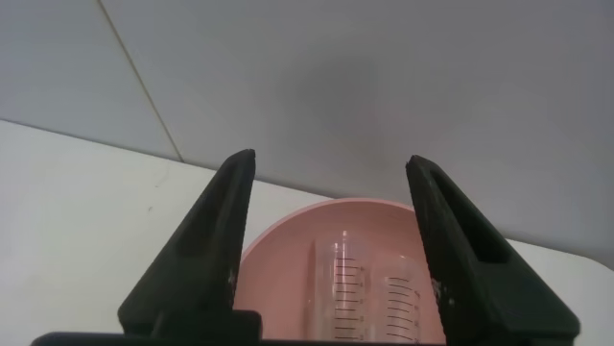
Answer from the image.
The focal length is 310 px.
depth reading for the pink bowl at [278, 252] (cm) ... 18
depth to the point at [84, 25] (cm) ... 22
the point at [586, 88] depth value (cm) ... 15
